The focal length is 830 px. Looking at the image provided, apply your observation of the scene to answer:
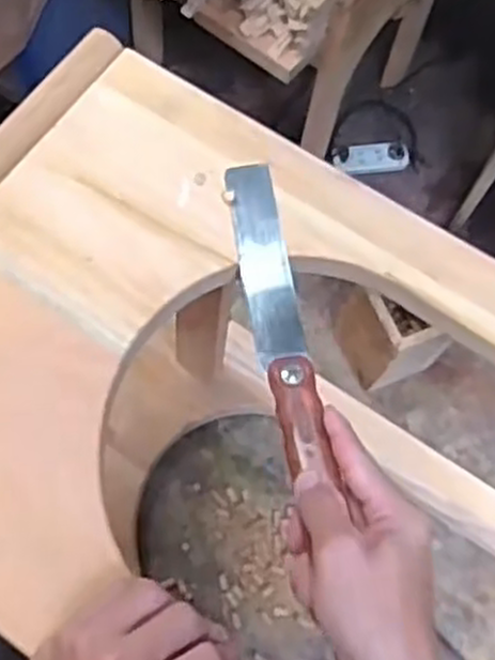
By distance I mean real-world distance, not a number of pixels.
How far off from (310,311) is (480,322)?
20.28 inches

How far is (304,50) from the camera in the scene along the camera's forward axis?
1.291 meters

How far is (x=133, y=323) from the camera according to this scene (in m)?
0.556

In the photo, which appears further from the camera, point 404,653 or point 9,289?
point 9,289

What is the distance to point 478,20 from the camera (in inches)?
77.08

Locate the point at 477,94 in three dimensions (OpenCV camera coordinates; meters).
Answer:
(0.529, -0.541, 1.868)

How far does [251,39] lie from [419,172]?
24.39 inches

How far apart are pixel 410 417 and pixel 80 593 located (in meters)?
0.618

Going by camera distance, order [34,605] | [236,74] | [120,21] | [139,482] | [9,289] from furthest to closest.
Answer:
1. [236,74]
2. [120,21]
3. [139,482]
4. [9,289]
5. [34,605]

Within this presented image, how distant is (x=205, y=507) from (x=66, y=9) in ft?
3.241

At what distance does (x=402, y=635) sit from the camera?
0.424 meters

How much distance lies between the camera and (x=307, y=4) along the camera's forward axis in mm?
1208

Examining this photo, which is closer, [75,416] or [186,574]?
[75,416]

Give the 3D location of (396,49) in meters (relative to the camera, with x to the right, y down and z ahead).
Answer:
(0.333, -0.624, 1.793)

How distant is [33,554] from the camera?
505mm

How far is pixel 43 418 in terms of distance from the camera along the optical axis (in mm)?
532

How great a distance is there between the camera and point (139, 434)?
99.5 cm

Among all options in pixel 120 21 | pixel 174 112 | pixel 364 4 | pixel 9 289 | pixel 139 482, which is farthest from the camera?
pixel 120 21

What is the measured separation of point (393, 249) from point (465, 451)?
1.673 ft

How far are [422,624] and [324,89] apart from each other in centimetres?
118.9

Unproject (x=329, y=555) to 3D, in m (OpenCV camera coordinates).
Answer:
(0.041, 0.113, 0.442)

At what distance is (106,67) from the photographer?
0.627 metres

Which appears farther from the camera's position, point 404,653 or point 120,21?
point 120,21
